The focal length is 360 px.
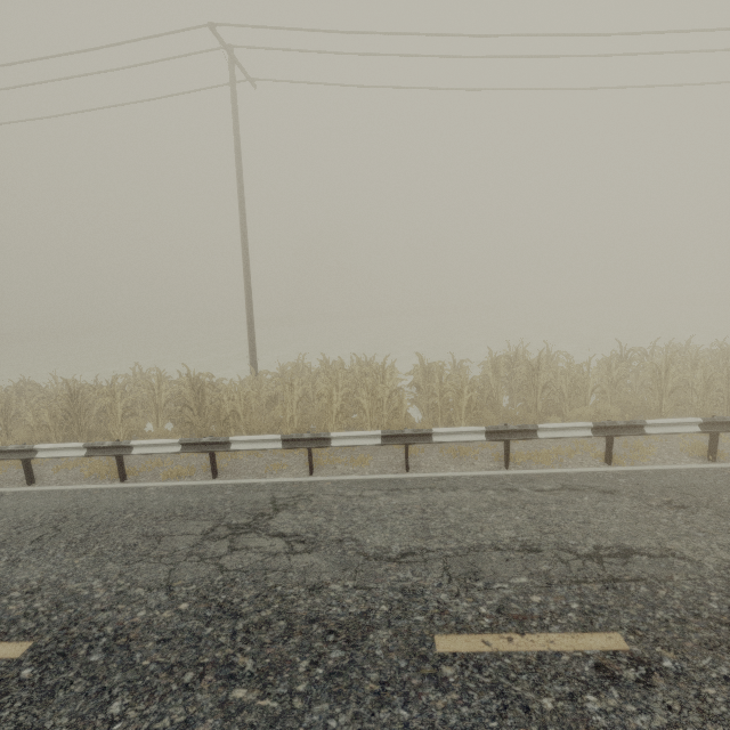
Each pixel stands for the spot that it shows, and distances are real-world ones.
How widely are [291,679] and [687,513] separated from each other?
18.9 feet

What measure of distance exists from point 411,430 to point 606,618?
157 inches

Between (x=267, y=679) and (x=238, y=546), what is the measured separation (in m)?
2.06

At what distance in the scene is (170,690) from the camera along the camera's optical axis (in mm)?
3209

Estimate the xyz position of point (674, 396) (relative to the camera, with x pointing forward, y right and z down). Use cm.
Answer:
(1029, 873, 88)

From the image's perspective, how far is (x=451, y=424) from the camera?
9.88 meters

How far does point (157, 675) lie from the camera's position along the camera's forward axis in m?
3.34

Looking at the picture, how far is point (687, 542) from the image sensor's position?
15.4ft

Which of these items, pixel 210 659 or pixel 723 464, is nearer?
pixel 210 659

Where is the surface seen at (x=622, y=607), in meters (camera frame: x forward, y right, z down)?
(3.79, 2.67, 2.52)

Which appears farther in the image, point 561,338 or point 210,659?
point 561,338

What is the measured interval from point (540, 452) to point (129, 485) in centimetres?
868

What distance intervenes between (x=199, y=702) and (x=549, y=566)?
3.89 metres

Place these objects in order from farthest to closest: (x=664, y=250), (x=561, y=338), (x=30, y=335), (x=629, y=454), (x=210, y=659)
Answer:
(x=664, y=250) > (x=30, y=335) > (x=561, y=338) > (x=629, y=454) > (x=210, y=659)

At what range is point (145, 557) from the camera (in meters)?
4.98

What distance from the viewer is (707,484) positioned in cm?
613

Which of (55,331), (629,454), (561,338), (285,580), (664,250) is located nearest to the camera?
(285,580)

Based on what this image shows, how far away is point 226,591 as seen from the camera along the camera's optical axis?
169 inches

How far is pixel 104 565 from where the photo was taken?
4.86 meters

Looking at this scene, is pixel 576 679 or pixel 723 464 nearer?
pixel 576 679

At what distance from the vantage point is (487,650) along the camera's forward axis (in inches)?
134
